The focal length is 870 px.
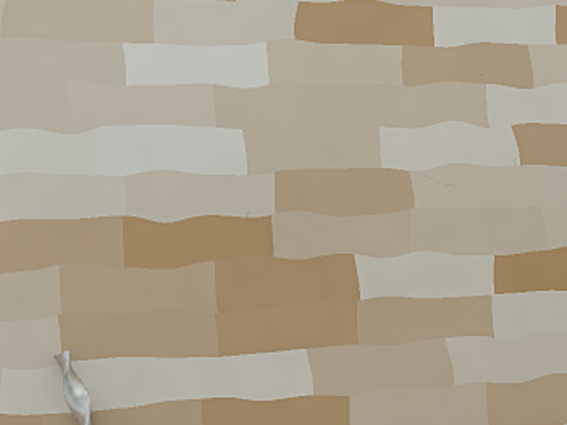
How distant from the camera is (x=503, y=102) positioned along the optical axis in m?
0.243

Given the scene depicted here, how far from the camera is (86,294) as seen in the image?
0.203m

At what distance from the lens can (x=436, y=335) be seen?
228 millimetres

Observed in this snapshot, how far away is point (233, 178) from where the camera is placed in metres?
0.218

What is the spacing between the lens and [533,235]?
0.788 feet

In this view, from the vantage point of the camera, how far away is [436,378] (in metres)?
0.227

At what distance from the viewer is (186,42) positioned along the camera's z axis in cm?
21.9

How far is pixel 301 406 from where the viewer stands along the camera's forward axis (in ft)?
0.706
